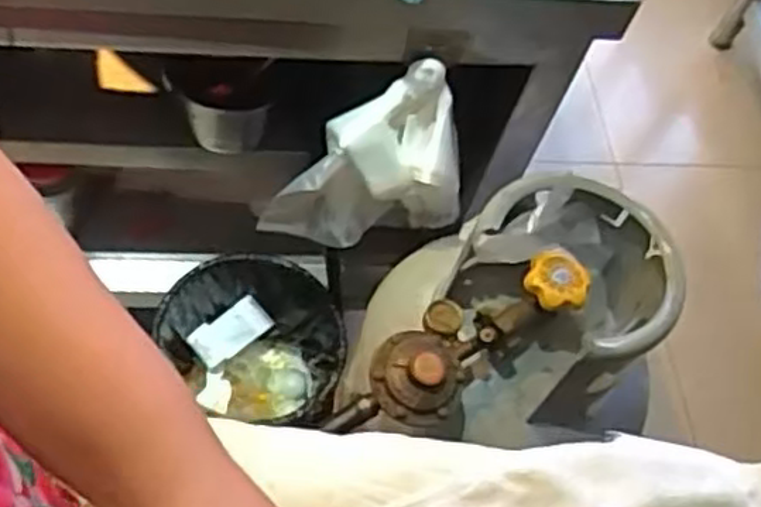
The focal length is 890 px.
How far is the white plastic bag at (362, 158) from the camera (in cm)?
95.9
